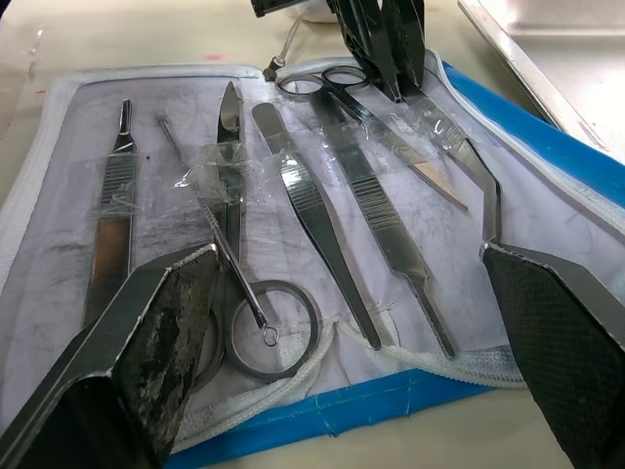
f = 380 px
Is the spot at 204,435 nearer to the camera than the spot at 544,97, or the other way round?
The spot at 204,435
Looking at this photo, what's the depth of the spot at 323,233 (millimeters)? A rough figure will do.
113 mm
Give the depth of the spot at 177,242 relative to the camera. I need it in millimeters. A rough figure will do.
110 mm
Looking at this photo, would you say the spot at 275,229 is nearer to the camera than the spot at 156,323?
No
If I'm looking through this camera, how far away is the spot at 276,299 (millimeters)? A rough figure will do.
99 mm
